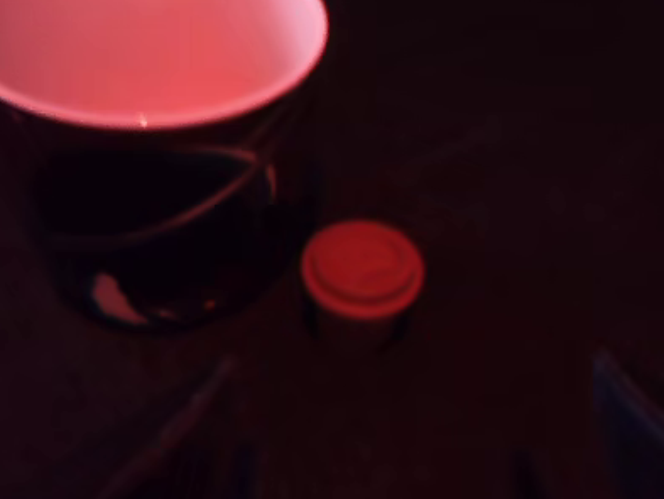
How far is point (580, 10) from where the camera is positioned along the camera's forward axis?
1.084 ft

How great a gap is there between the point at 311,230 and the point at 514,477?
0.093 m

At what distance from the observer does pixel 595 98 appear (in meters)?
0.289

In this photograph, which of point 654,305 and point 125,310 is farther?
point 654,305

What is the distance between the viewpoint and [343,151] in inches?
10.20

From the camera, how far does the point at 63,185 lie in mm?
165

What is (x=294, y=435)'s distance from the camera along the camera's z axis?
0.620 ft

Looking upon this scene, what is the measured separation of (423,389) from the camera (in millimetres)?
200

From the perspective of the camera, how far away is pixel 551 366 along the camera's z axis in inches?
8.14

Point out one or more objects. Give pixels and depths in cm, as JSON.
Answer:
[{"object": "dark cloth", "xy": [647, 137], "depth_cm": 27.5}]

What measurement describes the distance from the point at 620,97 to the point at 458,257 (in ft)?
0.374

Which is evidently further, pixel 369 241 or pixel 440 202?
pixel 440 202

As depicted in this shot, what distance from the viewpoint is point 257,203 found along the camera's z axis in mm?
180

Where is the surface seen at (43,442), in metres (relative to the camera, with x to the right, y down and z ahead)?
(-0.066, 0.044, 0.184)

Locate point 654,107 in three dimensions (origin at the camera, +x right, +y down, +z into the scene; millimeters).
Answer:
(125, -55, 288)

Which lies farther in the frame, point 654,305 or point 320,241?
point 654,305

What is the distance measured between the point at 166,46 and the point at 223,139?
0.238ft

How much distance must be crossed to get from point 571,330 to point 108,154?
134 mm
